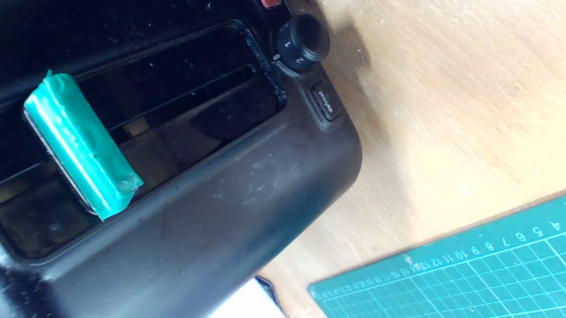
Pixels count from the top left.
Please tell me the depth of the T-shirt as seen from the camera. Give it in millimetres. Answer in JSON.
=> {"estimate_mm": null}
Give me the range from the camera to the surface at (515,42). Give it in millimetres. Answer in JSON.
=> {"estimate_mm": 218}
Estimate how far from the lens the numbered dial is. Give it in millimetres. Answer in JSON.
=> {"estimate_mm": 245}
The surface at (84,163) is how far from the camera? Give it in millimetres. Answer in JSON.
=> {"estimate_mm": 158}
